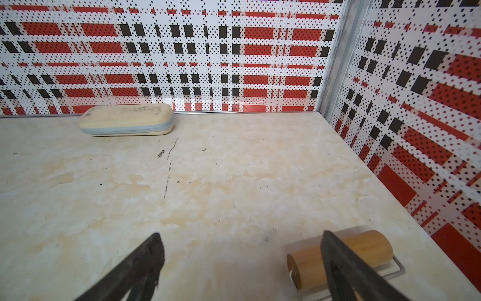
sideways + vertical offset from gripper axis to the wooden roller at x=369, y=245
right 0.130 metres, down 0.072 metres
Along the gripper's axis, how far is the wooden roller at x=369, y=245 ahead of the jaws?
0.051 metres
